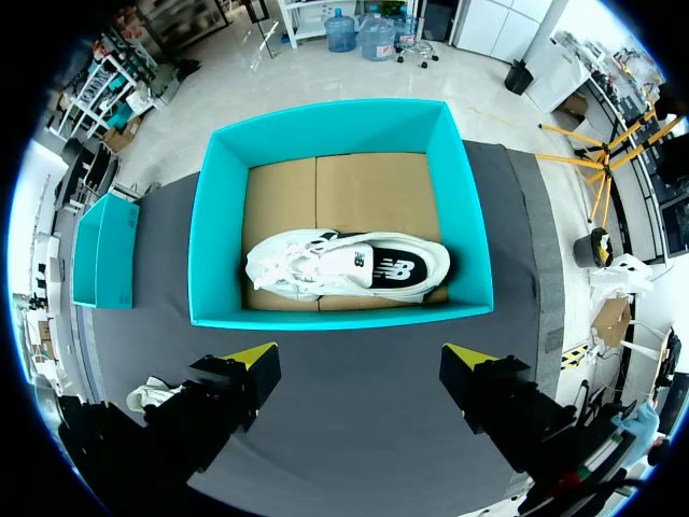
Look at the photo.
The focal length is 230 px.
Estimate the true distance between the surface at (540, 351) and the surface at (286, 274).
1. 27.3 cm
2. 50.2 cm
2.
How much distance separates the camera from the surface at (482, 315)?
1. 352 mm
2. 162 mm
1.
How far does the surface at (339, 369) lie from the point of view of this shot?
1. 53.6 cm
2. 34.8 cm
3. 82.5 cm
2.
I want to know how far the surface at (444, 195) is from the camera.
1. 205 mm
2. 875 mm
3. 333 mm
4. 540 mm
3.
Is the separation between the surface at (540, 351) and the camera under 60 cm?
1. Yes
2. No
1.
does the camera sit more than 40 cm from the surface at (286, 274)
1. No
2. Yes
1.
